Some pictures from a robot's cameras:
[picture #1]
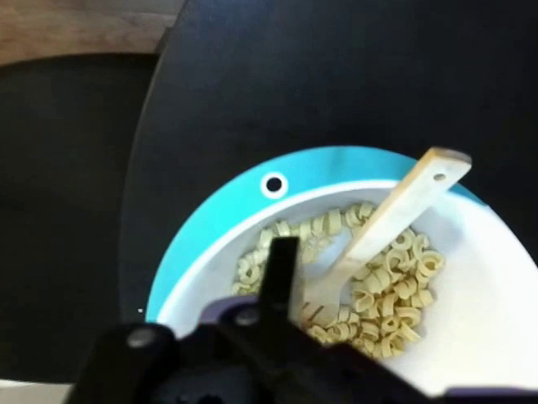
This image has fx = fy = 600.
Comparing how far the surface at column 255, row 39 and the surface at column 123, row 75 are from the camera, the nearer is the surface at column 255, row 39.
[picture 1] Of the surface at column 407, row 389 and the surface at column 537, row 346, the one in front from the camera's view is the surface at column 407, row 389.
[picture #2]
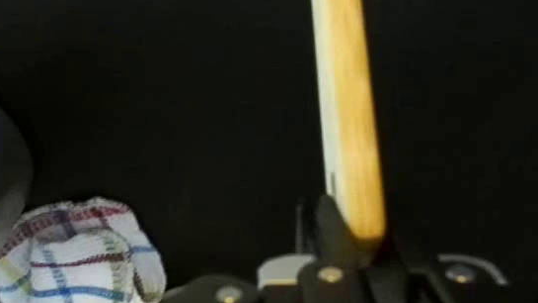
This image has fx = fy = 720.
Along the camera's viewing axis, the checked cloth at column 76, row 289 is 521 millimetres out.
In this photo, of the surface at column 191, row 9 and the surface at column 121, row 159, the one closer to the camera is the surface at column 191, row 9.
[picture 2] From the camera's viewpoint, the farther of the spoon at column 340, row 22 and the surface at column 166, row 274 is the surface at column 166, row 274.
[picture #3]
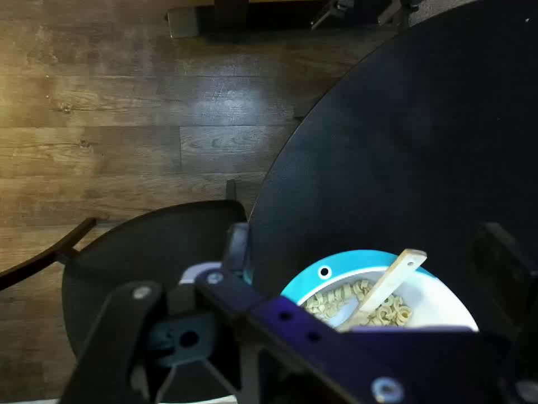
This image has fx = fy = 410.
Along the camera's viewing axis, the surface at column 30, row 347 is 1576 millimetres out.
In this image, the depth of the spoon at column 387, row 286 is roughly 478 millimetres.
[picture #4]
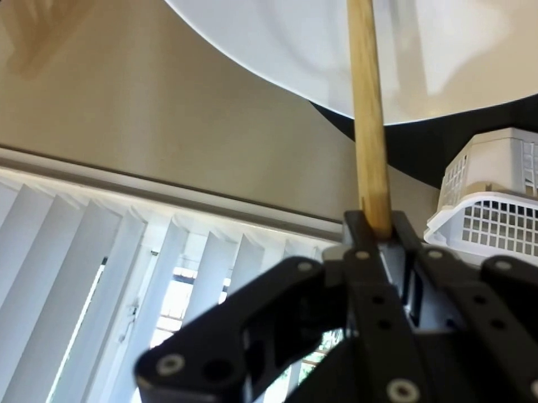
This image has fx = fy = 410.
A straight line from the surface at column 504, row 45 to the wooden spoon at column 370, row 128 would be 155 millimetres long.
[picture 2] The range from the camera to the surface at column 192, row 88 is 436 millimetres.
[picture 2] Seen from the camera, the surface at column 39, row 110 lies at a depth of 456 millimetres.
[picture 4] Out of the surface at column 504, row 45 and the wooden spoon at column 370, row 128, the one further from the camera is the surface at column 504, row 45.
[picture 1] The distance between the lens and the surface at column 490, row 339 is 465 millimetres.
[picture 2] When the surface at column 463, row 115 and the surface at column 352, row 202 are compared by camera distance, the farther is the surface at column 463, row 115.
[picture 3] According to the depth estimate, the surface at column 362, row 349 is 79 millimetres from the camera.
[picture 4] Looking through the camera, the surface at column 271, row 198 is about 736 millimetres away.
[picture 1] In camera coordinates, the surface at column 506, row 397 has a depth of 92 millimetres.
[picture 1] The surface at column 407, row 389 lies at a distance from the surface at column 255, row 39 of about 418 millimetres.
